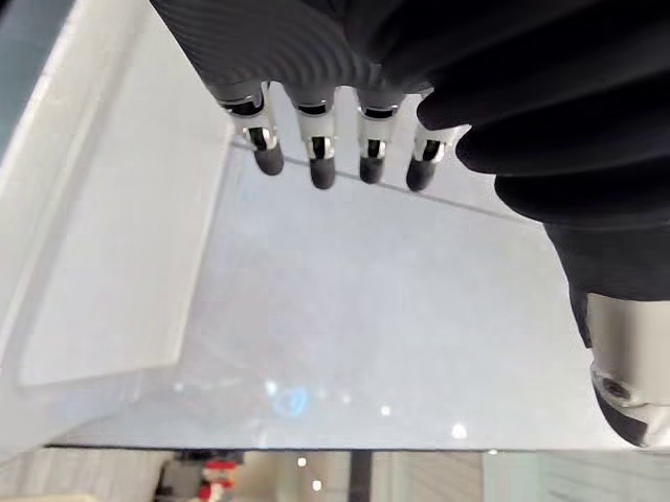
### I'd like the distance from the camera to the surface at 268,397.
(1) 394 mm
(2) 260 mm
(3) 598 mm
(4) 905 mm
3

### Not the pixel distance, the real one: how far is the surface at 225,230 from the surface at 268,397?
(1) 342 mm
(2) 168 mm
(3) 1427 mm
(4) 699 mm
1

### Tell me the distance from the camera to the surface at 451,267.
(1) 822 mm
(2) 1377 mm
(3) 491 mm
1

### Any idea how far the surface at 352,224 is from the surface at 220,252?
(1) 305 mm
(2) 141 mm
1

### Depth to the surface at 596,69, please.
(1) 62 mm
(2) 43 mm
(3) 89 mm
2

